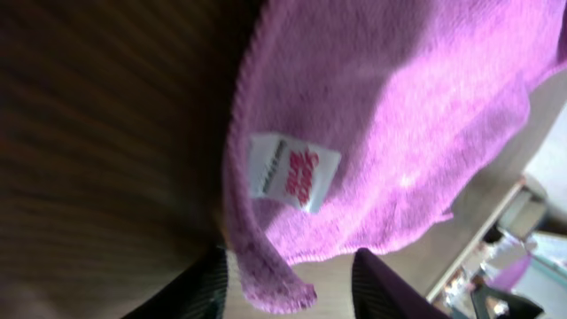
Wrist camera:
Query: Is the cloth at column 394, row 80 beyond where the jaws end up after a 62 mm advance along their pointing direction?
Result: no
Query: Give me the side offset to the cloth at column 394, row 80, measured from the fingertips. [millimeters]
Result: right 39 mm
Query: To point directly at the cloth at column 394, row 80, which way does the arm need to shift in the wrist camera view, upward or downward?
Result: up
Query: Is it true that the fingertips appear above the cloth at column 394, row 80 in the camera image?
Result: no
